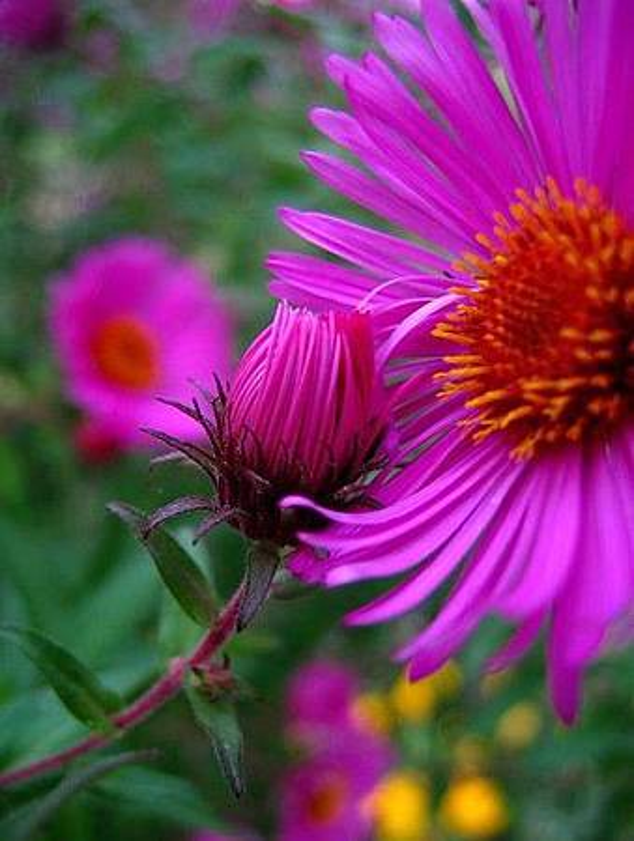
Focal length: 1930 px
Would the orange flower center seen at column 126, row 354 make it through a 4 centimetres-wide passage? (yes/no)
Yes.
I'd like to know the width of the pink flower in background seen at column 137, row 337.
~3.8 centimetres.
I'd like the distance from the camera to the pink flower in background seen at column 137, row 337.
~36.3 centimetres.
